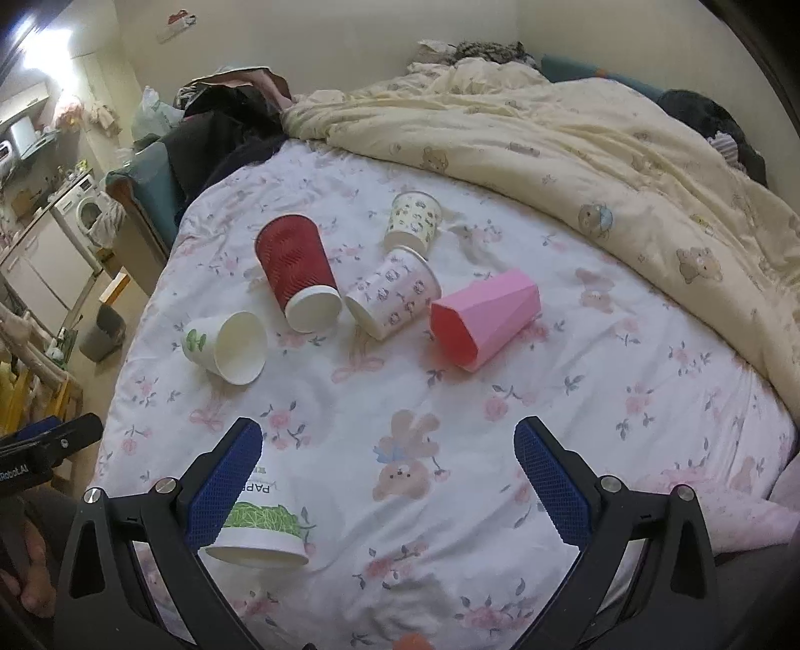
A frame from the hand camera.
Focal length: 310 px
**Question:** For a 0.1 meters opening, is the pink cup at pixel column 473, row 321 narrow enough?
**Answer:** yes

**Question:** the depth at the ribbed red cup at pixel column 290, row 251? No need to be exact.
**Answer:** about 0.31 meters

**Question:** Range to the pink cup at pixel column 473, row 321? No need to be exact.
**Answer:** about 0.23 meters

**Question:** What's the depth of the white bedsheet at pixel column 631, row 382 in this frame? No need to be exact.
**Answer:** about 0.21 meters

